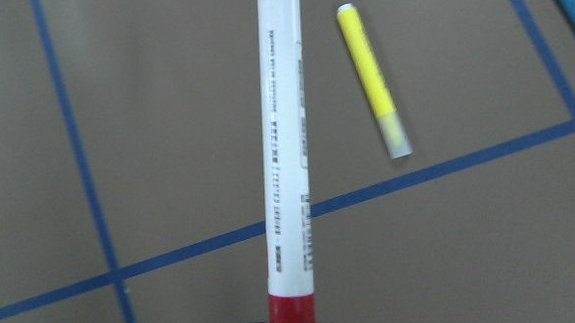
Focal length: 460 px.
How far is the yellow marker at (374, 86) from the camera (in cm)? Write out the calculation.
Physical span ≈ 13.3 cm
Edges: (343, 5), (402, 156)
Span in the image = √((402 − 343)² + (156 − 5)²) = 162 px
Distance = focal length × physical span / span in the image = 460 × 13.3 / 162 = 37.8 cm
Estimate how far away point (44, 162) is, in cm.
41.1
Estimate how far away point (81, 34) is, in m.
0.42
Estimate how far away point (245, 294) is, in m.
0.37
